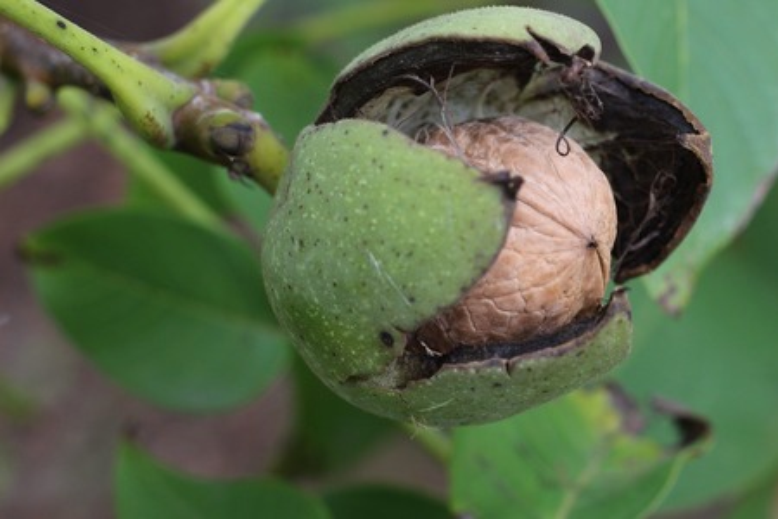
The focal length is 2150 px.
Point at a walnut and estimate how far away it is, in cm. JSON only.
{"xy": [535, 237], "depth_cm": 30.9}
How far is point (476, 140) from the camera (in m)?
0.32
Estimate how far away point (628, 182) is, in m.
0.34
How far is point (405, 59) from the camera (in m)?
0.31
